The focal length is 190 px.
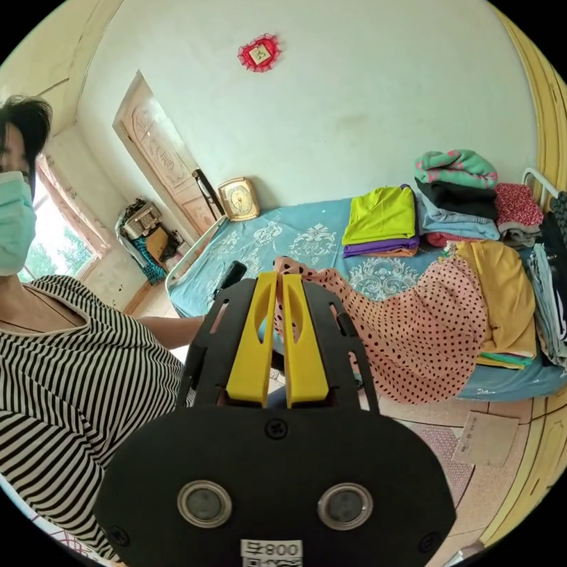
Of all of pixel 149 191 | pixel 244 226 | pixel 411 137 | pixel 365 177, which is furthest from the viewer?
pixel 149 191

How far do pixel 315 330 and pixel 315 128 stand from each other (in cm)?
137.6

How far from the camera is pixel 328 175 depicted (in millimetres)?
1224

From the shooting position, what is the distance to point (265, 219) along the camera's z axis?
1.575 m

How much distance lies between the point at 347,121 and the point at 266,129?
57.0 centimetres

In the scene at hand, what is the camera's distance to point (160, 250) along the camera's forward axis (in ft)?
8.798

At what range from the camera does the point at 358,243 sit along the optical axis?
33.43 inches

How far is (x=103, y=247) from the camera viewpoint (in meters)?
2.456

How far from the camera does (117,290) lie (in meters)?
2.818

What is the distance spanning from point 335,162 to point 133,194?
326.2cm

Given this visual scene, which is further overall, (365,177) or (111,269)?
(111,269)

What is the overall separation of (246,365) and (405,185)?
1198mm

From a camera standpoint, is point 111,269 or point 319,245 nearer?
point 319,245

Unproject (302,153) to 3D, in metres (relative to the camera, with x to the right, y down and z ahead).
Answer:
(0.138, -0.901, 1.172)

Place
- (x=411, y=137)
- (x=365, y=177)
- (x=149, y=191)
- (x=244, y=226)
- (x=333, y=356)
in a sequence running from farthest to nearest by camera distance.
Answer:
(x=149, y=191), (x=244, y=226), (x=365, y=177), (x=411, y=137), (x=333, y=356)

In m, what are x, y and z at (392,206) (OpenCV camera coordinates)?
(0.542, -0.381, 0.836)

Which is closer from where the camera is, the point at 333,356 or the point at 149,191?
the point at 333,356

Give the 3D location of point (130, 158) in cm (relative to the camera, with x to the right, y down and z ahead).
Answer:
(-208.0, -171.2, 182.1)

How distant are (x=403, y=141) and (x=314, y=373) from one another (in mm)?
1343

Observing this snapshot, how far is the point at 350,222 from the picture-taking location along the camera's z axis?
95.9 centimetres

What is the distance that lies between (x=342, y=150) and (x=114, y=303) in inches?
161.61

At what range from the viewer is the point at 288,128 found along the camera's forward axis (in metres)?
1.068

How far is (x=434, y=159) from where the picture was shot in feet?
1.631
